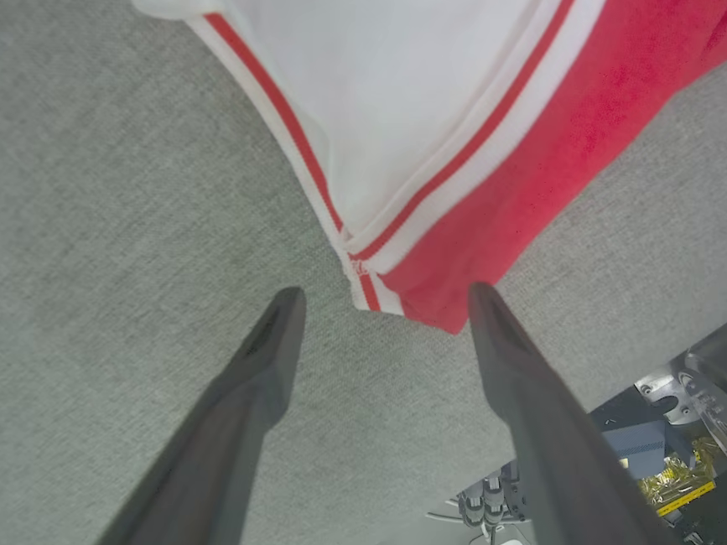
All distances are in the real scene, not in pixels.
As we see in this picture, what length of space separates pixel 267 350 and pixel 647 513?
0.237ft

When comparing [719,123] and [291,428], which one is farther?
[291,428]

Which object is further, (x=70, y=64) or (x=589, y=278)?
(x=589, y=278)

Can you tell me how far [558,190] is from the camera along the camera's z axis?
11.9 centimetres

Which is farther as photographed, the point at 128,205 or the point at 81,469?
the point at 81,469

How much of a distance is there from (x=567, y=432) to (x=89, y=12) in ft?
0.461

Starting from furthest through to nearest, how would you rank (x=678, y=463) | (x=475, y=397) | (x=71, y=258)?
(x=678, y=463) → (x=475, y=397) → (x=71, y=258)

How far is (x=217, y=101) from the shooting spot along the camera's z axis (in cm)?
11.1

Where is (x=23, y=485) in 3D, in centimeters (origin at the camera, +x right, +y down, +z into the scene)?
(-13.8, 8.7, 17.5)

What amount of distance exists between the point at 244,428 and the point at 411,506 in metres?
0.145

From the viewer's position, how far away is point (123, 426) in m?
0.159

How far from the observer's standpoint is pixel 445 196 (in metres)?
0.116

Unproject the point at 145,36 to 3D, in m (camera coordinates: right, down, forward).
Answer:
(-0.054, -0.059, 0.105)

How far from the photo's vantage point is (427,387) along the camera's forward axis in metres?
0.155

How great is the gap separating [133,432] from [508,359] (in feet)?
0.479

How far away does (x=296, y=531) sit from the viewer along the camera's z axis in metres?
0.194

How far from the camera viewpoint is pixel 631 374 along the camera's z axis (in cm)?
16.1

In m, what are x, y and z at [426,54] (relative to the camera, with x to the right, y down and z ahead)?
(0.016, -0.055, 0.102)

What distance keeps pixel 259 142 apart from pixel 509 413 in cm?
9.2

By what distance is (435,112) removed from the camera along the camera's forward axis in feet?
0.354

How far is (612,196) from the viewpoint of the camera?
12.1cm

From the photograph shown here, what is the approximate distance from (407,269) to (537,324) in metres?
0.056

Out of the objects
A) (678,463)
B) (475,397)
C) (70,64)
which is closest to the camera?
(70,64)
